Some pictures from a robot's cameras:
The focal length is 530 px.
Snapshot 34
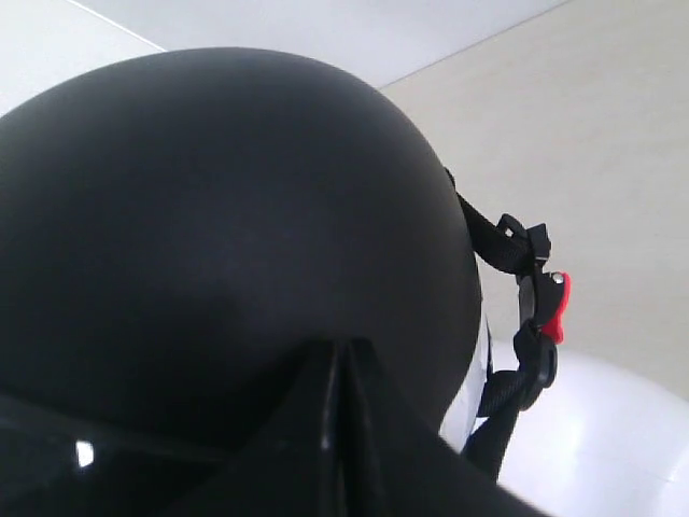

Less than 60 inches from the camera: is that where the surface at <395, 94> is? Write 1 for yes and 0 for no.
1
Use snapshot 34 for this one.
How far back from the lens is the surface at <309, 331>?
4.2 inches
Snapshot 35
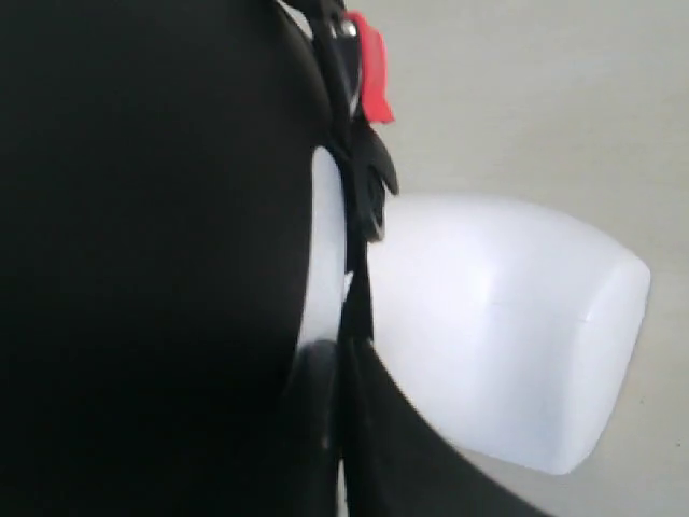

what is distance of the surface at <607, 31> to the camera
13.5 inches
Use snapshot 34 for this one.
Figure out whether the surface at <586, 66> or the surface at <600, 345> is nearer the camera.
The surface at <600, 345>
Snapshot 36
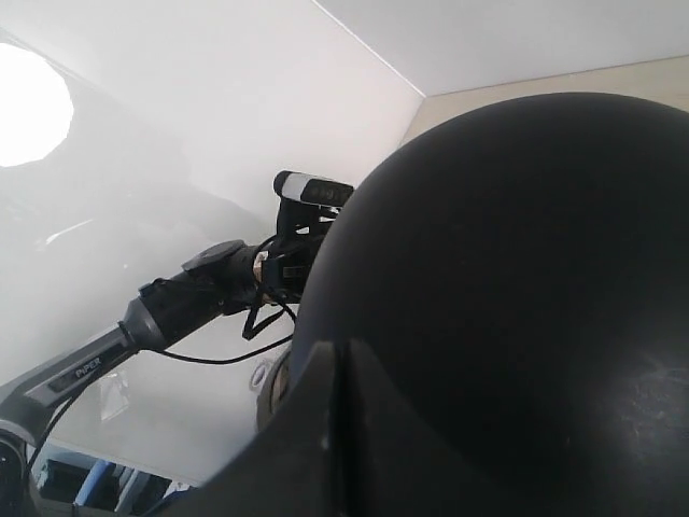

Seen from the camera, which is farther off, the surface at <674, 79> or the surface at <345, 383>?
The surface at <674, 79>
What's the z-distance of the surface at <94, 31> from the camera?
28.2 inches
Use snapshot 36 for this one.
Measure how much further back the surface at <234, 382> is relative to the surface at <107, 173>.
5.9 inches
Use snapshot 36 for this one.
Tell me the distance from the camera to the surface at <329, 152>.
39.4 inches
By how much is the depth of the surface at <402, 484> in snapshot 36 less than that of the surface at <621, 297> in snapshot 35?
7.6 inches
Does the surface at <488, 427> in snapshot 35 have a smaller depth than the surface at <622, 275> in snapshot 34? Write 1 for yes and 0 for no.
1
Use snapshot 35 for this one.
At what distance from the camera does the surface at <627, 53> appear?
13.0 inches
